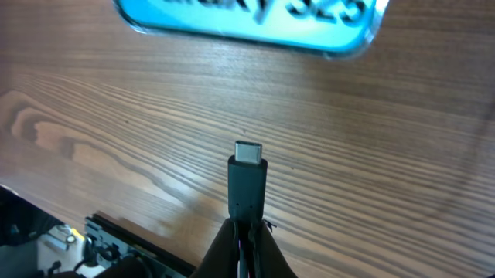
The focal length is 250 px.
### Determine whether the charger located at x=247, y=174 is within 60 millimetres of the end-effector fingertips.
yes

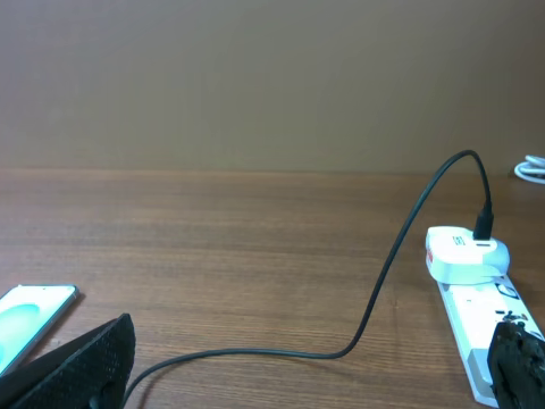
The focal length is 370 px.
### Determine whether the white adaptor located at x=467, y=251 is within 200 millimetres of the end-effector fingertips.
no

